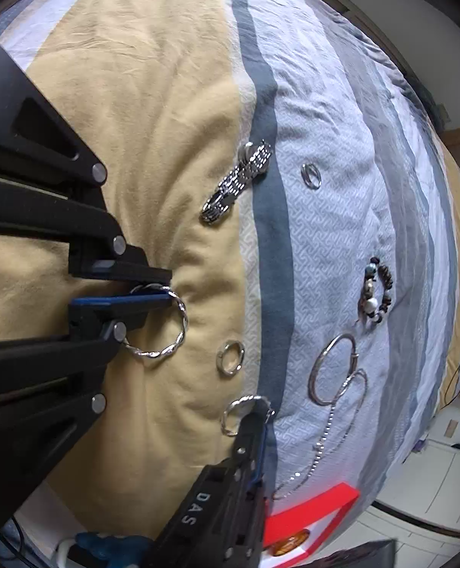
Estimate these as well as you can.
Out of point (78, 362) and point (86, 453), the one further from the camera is point (86, 453).
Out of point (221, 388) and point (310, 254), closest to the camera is point (221, 388).
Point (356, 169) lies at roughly one hundred eighty-six millimetres from the camera.
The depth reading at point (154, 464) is one hundred four millimetres.
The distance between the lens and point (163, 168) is one hundred four millimetres.
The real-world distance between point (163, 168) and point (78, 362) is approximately ninety-five millimetres.
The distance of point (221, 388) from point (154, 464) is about sixty-six millimetres.
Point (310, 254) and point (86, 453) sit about one hundred eighty-eight millimetres from each other.
